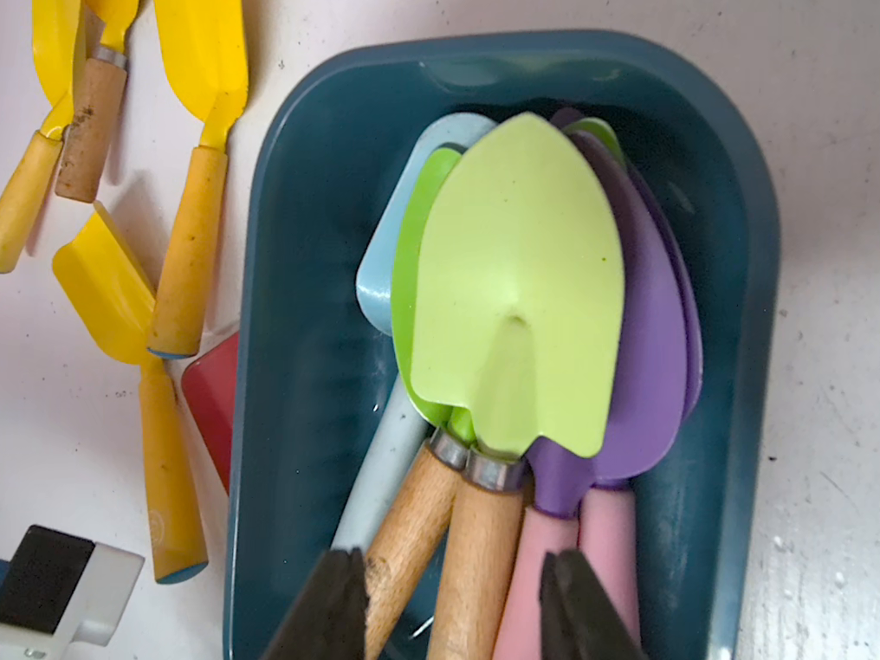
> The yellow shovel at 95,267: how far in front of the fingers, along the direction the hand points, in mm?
Approx. 255 millimeters.
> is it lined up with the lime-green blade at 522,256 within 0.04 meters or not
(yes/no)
yes
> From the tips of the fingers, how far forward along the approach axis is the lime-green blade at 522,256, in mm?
101 millimeters ahead.
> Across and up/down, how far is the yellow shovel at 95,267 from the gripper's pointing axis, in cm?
Go 23.1 centimeters to the left and 8.1 centimeters down.
